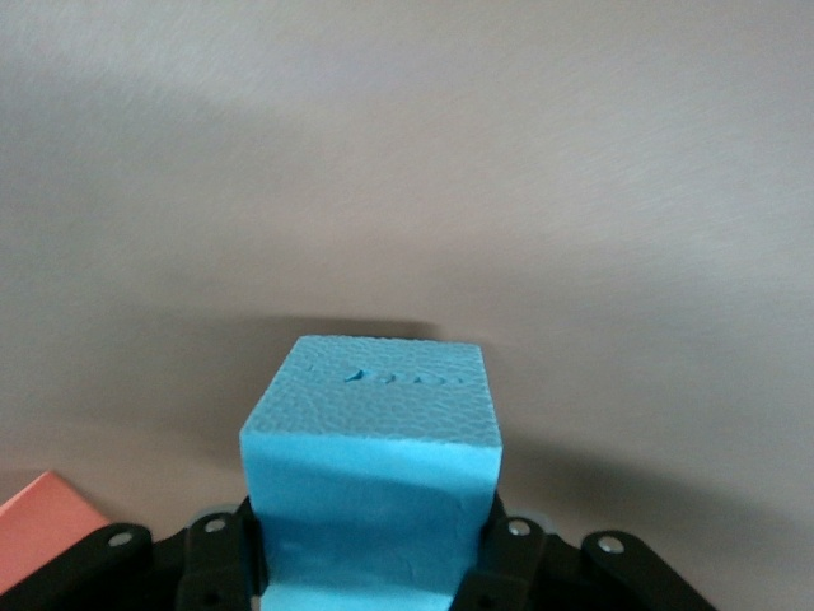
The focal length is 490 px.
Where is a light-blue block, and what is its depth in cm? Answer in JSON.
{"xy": [372, 446], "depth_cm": 10.8}
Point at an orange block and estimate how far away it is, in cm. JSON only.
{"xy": [46, 516], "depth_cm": 18.8}
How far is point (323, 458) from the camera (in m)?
0.110
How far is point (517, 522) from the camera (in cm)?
11.7
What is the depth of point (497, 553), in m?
0.105
